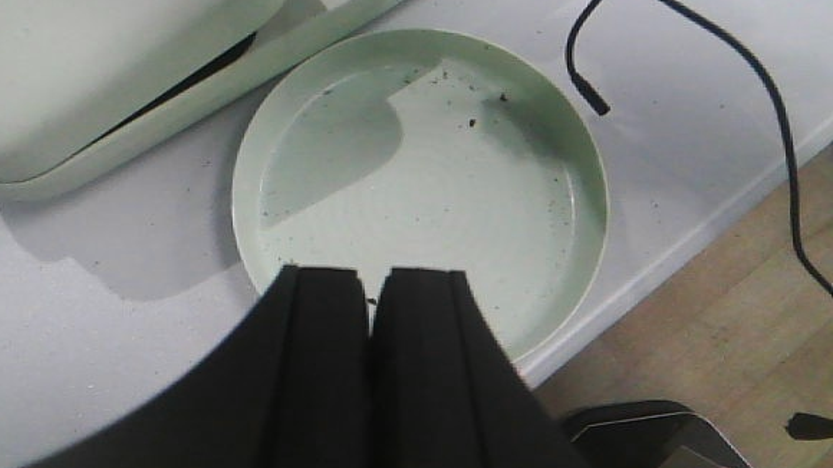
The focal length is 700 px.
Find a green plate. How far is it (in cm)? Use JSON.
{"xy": [410, 148], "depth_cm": 37.0}
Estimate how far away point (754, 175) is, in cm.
37.2
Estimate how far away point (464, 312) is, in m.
0.10
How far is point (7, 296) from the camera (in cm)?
34.4
